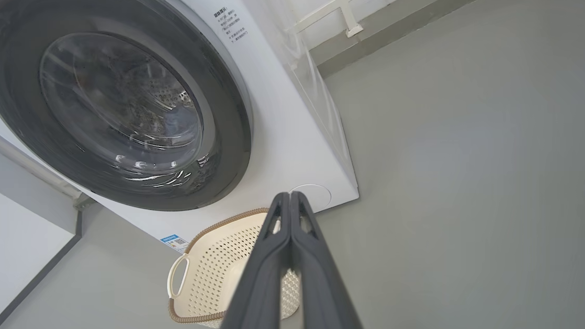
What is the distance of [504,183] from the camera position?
468 millimetres

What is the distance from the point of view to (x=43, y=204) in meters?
1.48

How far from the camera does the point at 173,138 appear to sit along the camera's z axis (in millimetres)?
538

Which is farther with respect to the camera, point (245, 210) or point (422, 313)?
point (245, 210)

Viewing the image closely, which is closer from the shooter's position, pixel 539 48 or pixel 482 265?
pixel 482 265

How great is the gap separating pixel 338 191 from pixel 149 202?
1.348ft

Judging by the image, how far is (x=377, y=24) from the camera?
1.02 m

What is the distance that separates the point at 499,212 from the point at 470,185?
0.228ft

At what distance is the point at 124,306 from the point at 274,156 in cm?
76.5

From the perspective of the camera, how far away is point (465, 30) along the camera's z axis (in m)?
0.83

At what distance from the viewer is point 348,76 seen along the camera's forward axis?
3.320 feet

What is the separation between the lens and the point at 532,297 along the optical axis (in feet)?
1.15

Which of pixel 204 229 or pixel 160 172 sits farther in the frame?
pixel 204 229

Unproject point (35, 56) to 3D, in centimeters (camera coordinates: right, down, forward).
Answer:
(-39.4, -16.6, 35.6)

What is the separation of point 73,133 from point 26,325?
4.321 feet

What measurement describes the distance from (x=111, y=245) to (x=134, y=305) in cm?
51.3

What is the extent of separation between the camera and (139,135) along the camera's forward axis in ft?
1.77

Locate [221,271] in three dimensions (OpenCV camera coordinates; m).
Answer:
(-0.182, 0.271, 0.649)

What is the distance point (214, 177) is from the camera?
48.2cm

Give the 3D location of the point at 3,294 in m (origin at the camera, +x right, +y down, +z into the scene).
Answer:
(-1.762, 0.798, 1.406)

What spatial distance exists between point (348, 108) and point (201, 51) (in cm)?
62.9

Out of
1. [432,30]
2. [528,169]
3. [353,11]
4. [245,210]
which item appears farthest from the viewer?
[353,11]

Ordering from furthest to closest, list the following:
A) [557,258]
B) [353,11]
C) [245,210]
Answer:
1. [353,11]
2. [245,210]
3. [557,258]
